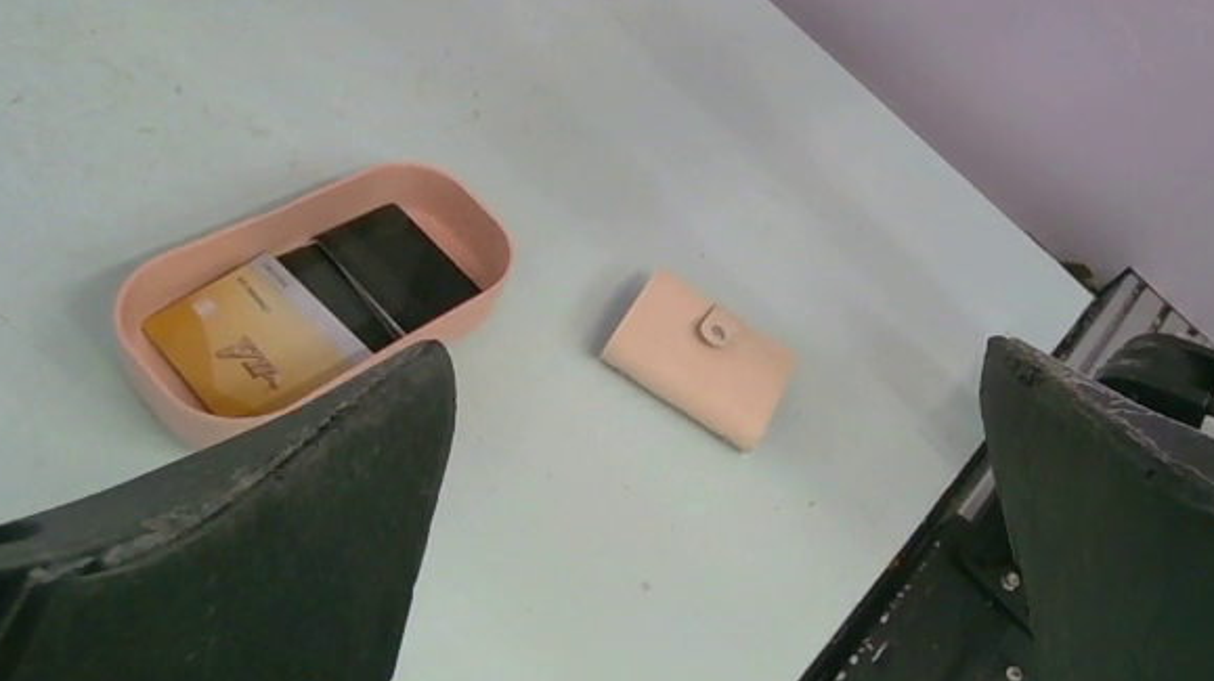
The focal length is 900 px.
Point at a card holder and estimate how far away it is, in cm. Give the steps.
Pixel: (686, 350)
Endpoints: (628, 313), (777, 406)
Size in the image = sqrt((777 - 628)^2 + (406 - 313)^2) = 176 px
True size ≈ 10.4 cm
Depth = focal length * true size / size in the image = 900 * 10.4 / 176 = 53.2 cm
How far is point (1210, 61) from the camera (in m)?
0.73
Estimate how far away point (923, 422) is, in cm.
60.9
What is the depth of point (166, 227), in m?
0.47
